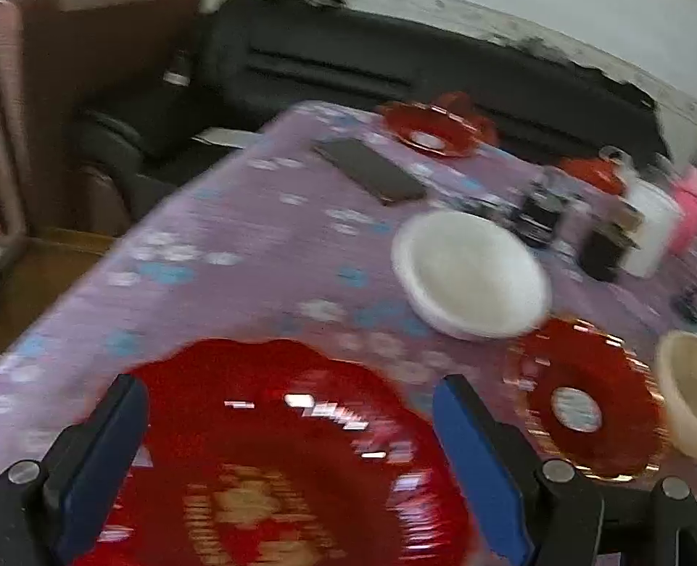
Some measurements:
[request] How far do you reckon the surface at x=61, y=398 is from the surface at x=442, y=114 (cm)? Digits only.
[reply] 69.7
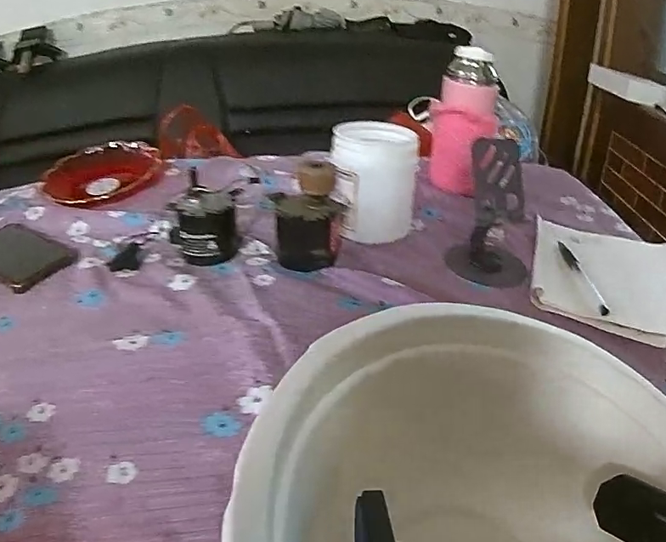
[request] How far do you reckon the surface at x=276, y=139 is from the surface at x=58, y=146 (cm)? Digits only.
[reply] 65.1
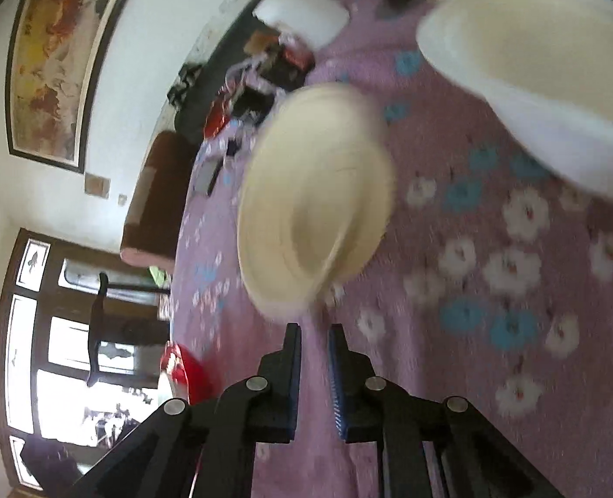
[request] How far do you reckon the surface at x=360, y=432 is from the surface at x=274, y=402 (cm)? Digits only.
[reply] 2.7
